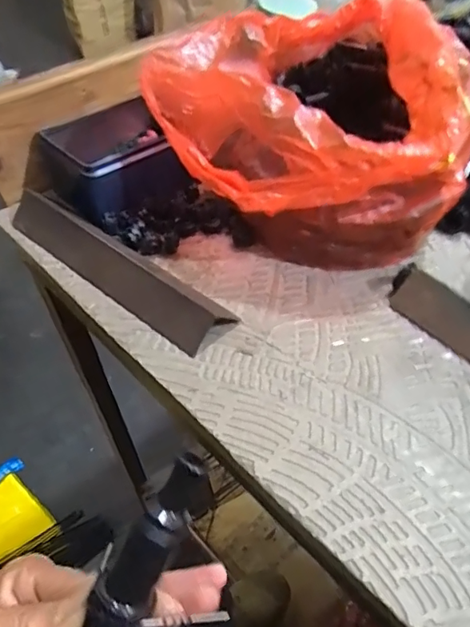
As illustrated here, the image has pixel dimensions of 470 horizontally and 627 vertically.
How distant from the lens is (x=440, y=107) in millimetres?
356

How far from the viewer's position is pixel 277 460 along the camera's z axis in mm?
302

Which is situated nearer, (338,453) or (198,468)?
(338,453)

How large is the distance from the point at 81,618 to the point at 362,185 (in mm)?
303

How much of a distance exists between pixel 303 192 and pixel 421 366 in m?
0.150

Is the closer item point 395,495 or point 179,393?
point 395,495

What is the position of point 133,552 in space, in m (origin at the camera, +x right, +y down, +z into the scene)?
(-0.036, 0.085, 0.174)

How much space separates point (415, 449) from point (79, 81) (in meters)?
0.430

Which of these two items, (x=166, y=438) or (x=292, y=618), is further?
(x=166, y=438)

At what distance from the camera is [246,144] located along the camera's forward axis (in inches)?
18.55

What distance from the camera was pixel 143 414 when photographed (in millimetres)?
1254

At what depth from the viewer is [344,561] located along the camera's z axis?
25.9 cm

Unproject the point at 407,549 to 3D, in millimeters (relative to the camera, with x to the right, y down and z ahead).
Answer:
(94, 128, 263)

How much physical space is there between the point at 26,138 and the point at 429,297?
0.392m

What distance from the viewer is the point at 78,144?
51.6 cm

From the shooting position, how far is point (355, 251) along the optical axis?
40.9 centimetres

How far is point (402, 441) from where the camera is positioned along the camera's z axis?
311 millimetres

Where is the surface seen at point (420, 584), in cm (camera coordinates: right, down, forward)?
(9.7, 14.1, 25.1)

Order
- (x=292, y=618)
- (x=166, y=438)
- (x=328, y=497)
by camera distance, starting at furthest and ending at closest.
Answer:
(x=166, y=438) > (x=292, y=618) > (x=328, y=497)

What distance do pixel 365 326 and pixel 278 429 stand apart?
0.381 ft

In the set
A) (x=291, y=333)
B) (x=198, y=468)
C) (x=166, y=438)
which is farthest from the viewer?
(x=166, y=438)

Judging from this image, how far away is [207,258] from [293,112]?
14.3 cm

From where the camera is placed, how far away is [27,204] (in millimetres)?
470
